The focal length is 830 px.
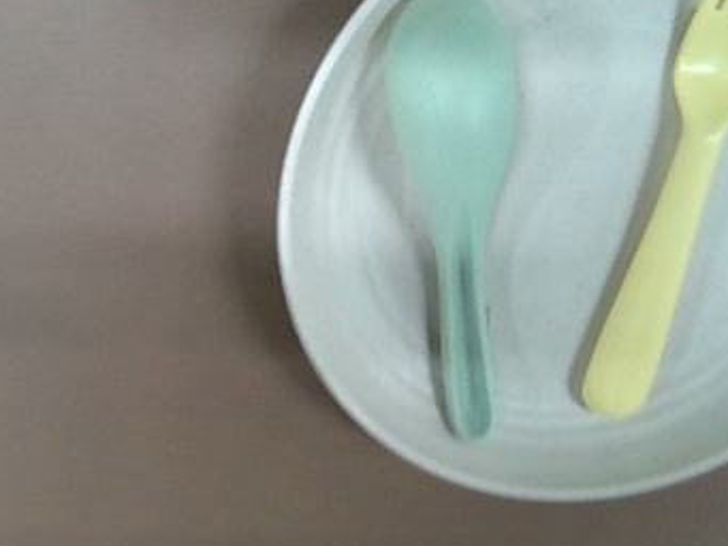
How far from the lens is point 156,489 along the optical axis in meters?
0.30

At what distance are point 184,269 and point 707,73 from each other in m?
0.17

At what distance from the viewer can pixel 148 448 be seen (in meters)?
0.30

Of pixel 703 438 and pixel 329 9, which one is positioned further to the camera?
pixel 703 438

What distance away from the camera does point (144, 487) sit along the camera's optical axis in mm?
301

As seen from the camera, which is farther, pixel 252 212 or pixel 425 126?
pixel 252 212

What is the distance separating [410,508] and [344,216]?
121 mm

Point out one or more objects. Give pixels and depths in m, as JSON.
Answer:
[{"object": "fork", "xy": [684, 210], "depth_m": 0.278}, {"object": "spoon", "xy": [453, 137], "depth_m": 0.249}]

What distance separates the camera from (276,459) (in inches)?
11.99

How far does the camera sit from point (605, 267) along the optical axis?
29.2cm

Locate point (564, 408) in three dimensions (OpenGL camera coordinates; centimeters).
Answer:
(7.2, -5.0, -31.0)

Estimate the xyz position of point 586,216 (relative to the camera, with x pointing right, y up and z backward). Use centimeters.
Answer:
(7.3, 1.9, -28.5)

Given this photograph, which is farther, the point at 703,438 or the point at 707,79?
the point at 703,438

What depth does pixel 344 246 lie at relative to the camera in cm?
27.6

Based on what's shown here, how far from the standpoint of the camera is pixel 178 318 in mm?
281

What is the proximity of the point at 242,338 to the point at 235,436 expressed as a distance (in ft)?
0.13

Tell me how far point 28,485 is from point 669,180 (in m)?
0.25

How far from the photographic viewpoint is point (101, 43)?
24.8cm
